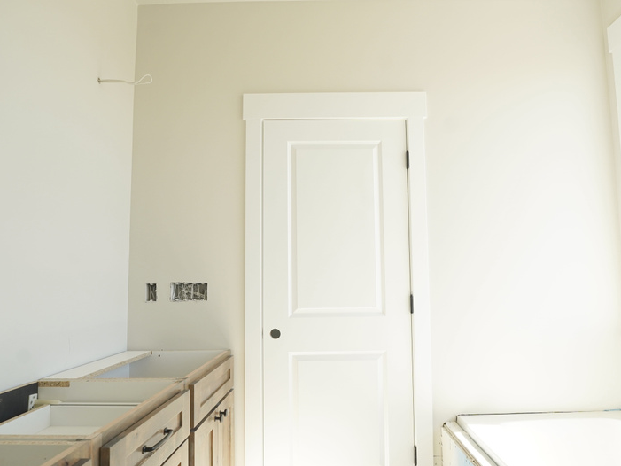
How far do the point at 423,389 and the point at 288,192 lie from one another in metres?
1.21

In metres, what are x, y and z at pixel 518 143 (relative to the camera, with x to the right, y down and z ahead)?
(1.11, -0.47, 2.20)

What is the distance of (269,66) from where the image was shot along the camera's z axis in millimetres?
2316

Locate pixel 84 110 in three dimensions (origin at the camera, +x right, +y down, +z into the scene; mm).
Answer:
(-961, -518, 1873)

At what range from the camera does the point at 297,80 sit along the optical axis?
230 centimetres

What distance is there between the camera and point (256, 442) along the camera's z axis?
6.65 feet

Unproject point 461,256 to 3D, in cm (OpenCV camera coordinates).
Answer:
(79, 13, 214)

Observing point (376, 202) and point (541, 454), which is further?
point (376, 202)

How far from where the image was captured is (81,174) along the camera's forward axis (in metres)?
1.82

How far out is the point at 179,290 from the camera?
217cm

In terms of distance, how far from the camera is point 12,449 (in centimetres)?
87

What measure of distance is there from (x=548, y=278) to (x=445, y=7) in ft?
5.11

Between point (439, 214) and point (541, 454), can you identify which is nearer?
point (541, 454)

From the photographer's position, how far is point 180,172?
7.40 feet

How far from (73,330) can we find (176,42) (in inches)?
61.9

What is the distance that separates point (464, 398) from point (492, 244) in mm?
803

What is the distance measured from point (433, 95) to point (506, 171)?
0.56 m

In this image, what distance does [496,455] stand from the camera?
1514 mm

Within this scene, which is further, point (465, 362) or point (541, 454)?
point (465, 362)

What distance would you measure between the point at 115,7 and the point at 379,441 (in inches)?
98.9

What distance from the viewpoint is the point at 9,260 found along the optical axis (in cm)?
142
